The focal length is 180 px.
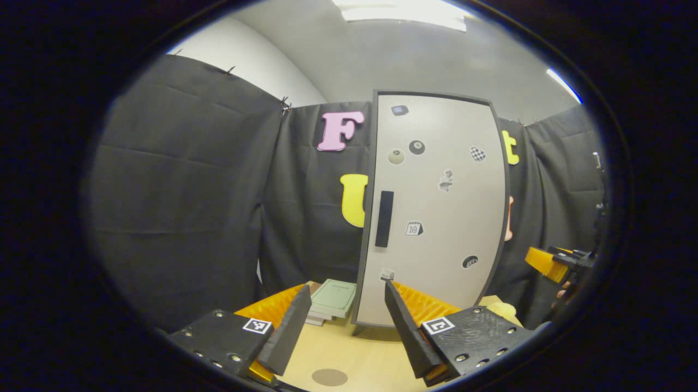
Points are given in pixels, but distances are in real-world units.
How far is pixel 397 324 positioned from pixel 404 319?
1.6 centimetres

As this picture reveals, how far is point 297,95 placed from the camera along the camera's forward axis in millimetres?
1806

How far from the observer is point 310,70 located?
1.828 metres

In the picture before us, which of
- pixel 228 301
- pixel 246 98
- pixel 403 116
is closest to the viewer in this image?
pixel 403 116

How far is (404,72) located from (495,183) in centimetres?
242.2

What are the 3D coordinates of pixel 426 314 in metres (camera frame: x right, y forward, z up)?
(0.050, 0.077, -0.082)

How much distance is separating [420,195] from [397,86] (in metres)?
2.615

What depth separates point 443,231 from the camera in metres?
0.379

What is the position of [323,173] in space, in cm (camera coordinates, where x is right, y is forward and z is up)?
(-14.6, 103.7, 17.5)

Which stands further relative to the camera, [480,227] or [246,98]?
[246,98]

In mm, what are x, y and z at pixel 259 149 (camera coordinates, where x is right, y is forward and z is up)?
(-592, 1023, 378)

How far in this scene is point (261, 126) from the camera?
1.020 meters

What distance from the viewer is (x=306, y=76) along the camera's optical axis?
196.4 centimetres

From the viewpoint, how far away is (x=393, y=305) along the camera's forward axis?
10.6 cm

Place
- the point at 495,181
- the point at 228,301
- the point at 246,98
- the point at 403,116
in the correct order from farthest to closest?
1. the point at 246,98
2. the point at 228,301
3. the point at 403,116
4. the point at 495,181

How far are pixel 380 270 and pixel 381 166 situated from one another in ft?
1.032

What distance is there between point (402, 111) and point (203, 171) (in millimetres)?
968

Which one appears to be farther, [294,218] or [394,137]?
[294,218]

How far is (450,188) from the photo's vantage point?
376 mm

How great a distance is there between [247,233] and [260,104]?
3.415 feet

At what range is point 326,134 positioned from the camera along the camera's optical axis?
1.080 metres

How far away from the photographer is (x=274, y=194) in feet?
3.463

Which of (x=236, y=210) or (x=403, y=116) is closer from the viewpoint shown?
(x=403, y=116)
